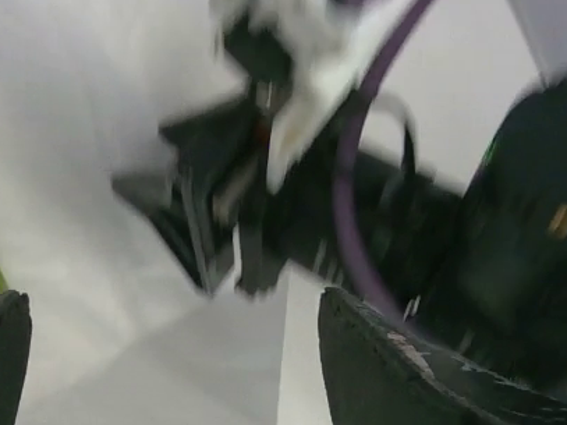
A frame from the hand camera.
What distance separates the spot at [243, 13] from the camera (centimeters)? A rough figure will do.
16

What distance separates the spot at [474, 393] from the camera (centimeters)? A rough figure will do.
9

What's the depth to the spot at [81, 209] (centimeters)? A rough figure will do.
29

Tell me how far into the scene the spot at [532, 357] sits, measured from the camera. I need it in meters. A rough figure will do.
0.20

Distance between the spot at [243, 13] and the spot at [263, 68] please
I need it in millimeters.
17

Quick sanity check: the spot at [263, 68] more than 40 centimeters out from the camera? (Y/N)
N

